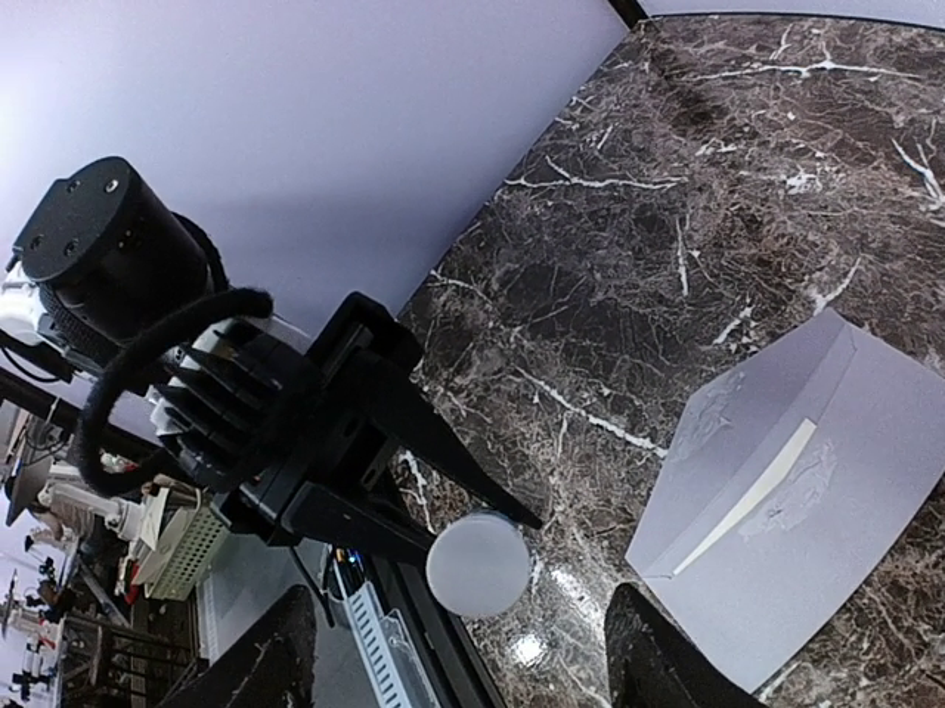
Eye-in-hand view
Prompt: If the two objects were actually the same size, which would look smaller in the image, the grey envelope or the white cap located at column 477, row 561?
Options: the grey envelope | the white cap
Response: the grey envelope

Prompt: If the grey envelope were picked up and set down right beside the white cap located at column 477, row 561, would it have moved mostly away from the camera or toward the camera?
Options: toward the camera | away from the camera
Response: toward the camera

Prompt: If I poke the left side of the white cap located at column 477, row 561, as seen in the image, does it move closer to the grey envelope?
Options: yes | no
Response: yes

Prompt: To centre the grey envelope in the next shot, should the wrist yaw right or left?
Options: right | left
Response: right

